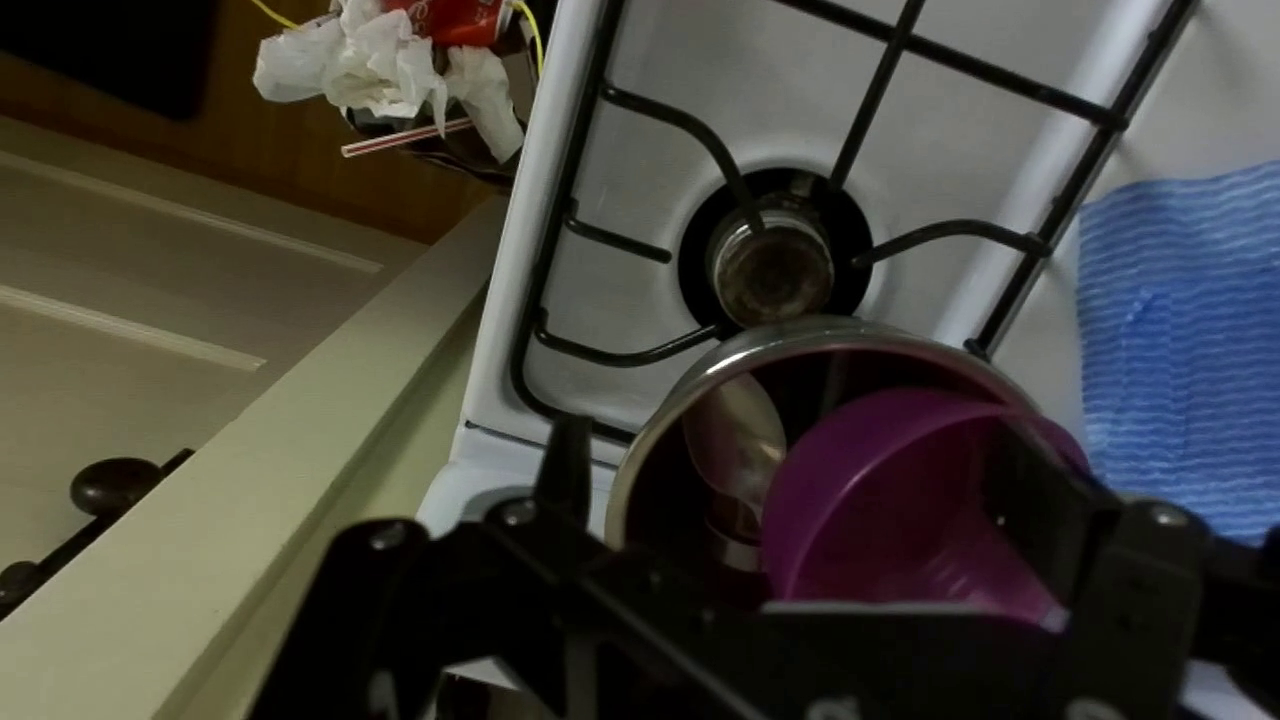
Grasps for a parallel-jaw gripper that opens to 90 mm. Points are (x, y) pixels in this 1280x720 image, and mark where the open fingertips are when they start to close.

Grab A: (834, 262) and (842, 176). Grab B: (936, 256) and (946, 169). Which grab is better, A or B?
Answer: B

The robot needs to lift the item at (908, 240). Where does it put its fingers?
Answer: [[946, 263], [951, 162]]

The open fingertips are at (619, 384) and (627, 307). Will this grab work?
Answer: Yes

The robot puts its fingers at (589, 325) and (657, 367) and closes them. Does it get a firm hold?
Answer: No

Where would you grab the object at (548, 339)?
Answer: [[621, 373], [622, 319]]

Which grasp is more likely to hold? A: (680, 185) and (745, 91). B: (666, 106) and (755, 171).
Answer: A

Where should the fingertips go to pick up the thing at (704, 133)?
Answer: [[682, 155], [726, 104]]

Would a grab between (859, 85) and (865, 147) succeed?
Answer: No

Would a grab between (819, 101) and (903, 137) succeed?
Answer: Yes

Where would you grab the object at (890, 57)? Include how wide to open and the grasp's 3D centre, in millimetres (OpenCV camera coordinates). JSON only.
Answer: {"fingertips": [[831, 109], [891, 129]], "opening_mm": 29, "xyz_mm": [97, -110, 330]}

